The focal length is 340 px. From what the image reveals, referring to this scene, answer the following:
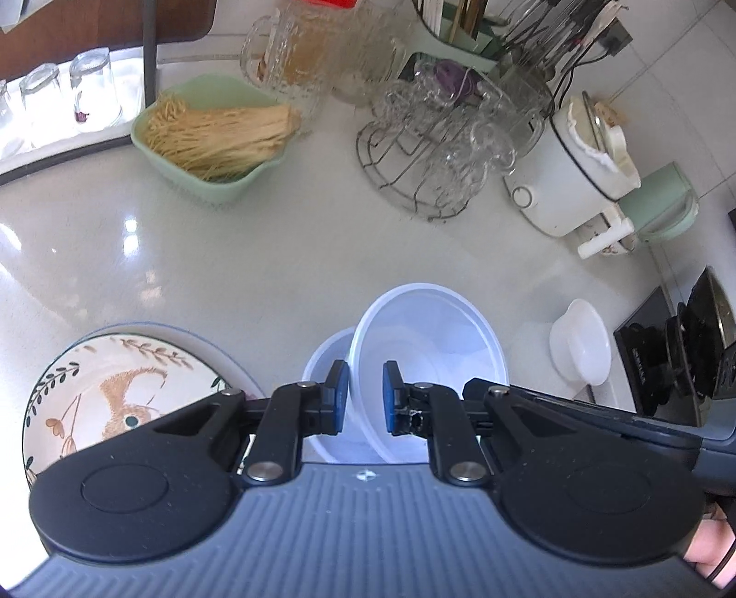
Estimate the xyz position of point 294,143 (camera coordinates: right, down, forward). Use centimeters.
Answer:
(-8.5, -17.1, 37.4)

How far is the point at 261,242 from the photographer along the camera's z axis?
1.018 ft

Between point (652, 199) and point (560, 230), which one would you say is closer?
point (560, 230)

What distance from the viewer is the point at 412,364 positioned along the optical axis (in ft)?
0.712

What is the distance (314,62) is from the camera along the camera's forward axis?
331 millimetres

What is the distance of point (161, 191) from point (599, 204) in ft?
1.846

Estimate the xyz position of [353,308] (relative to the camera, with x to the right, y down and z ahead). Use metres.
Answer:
(-0.013, 0.016, 0.324)

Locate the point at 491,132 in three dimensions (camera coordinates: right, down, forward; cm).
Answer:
(12.2, -15.5, 30.3)

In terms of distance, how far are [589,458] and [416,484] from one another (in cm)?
3.8

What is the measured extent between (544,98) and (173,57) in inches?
21.18

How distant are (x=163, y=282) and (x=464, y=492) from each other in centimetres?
28.3

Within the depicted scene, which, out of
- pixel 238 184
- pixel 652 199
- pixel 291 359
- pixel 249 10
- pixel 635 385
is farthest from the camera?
pixel 652 199

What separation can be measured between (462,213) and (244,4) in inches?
15.76

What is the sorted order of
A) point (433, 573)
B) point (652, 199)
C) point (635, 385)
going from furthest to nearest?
point (652, 199), point (635, 385), point (433, 573)

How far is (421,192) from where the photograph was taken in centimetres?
42.1

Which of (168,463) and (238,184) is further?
(238,184)

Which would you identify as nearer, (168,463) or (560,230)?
(168,463)

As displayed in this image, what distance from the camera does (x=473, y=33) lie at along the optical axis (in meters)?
0.383

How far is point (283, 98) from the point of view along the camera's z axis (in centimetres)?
33.9

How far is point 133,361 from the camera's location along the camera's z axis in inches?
7.77

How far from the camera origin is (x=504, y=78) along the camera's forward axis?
0.423 m

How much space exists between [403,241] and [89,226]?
12.90 inches

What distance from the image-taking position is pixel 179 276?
0.266 metres
